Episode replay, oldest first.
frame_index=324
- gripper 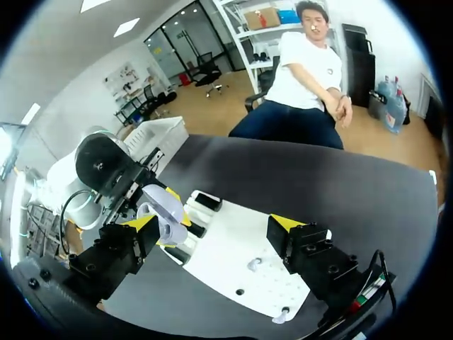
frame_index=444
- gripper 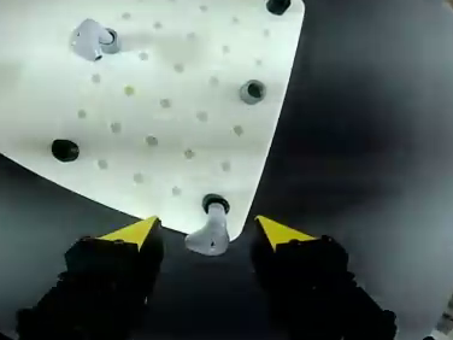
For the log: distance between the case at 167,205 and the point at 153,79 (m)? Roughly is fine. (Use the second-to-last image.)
4.5m
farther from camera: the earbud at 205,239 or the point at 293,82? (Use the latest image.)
the point at 293,82
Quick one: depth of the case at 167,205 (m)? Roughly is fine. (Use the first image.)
0.1m
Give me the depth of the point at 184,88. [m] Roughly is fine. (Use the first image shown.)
4.0m
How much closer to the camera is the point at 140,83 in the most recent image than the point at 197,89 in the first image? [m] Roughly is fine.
3.3m
